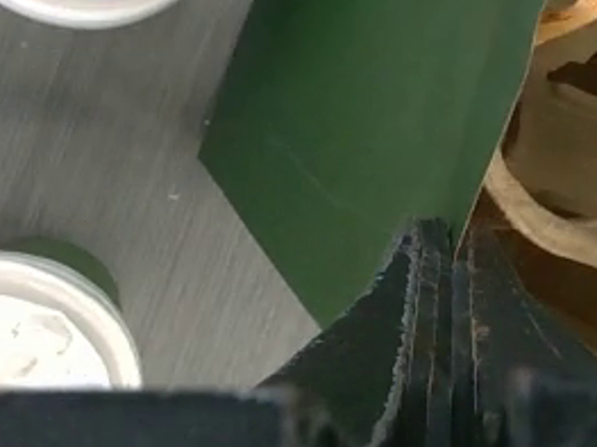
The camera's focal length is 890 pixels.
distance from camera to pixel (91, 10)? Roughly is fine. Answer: approx. 0.27 metres
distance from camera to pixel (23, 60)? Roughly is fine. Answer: approx. 0.38 metres
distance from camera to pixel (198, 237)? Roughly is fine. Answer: approx. 0.40 metres
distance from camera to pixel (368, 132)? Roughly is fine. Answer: approx. 0.19 metres
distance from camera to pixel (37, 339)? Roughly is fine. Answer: approx. 0.28 metres
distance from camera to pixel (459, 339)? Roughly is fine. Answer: approx. 0.09 metres
